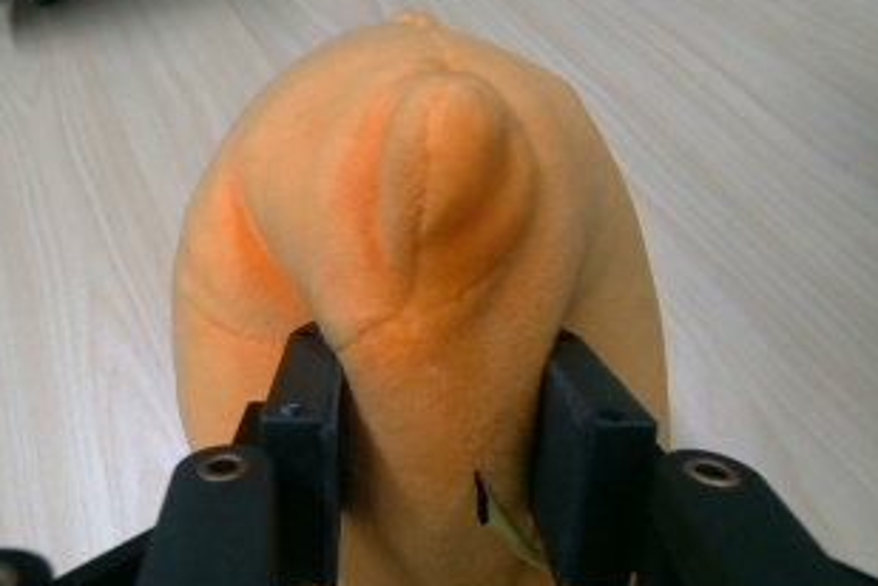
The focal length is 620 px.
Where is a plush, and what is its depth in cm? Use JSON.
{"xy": [407, 214], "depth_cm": 7.7}
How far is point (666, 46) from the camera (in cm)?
30.4
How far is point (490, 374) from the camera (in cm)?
8.3
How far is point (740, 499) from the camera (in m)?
0.064
